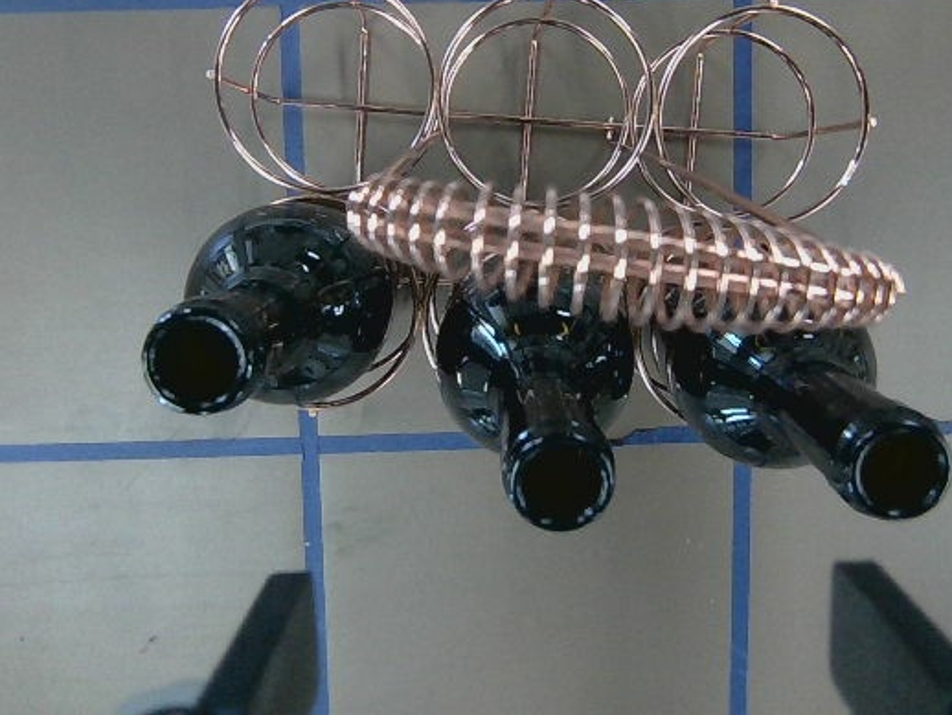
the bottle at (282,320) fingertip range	113 mm
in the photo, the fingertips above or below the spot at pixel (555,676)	above
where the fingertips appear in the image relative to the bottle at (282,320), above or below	below
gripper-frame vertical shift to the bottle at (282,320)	39 mm up
